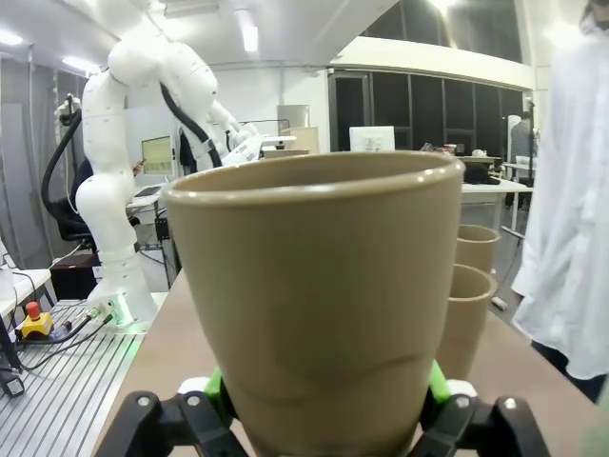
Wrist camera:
Looking through the camera, the spot at <346, 57> is about 5.3 m away.
A string stretched from the spot at <528, 64> to the spot at <437, 359> would measure 7.0 m.
The distance from the camera to the spot at <432, 54> is 5.3 m.
Of the spot at <437, 359> and the spot at <453, 20>, the one sitting further away is the spot at <453, 20>.
From the lens, the spot at <76, 248> is about 4.1 m away.
Between the spot at <528, 64> and the spot at <222, 221>, the one closer to the camera is the spot at <222, 221>.
